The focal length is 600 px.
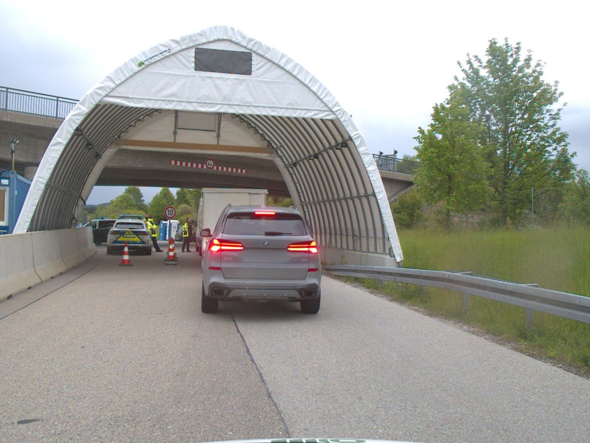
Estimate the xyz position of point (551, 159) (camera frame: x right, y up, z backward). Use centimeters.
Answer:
(1394, 319, -3255)

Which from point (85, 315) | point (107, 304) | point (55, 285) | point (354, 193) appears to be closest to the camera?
point (85, 315)

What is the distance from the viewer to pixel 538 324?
8.90 meters

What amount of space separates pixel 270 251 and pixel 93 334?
2.83m

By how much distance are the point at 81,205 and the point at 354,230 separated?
12.0 meters

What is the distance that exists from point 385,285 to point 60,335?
8.57 m

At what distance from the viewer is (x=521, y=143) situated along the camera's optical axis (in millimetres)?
31700

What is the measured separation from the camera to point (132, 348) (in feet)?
23.1

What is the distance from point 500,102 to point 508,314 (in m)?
24.6

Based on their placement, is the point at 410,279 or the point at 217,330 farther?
the point at 410,279

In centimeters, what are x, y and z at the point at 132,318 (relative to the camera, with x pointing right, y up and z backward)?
(-251, -143, -919)

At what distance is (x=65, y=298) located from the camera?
11.5m

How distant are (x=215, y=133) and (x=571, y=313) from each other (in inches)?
826

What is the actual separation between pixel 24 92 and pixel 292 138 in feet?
51.6

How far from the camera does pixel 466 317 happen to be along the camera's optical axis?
10.2 metres

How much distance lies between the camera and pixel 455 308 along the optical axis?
10.6 m

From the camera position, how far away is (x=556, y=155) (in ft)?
107

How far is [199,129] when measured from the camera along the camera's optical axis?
2637cm

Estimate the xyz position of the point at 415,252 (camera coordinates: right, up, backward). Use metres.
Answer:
(3.70, -0.91, -18.40)

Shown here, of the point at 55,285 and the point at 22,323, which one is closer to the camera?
the point at 22,323

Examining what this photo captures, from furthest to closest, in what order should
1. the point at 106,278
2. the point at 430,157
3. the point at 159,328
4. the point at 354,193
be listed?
1. the point at 430,157
2. the point at 354,193
3. the point at 106,278
4. the point at 159,328

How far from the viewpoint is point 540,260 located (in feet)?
39.0

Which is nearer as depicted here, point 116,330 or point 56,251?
point 116,330
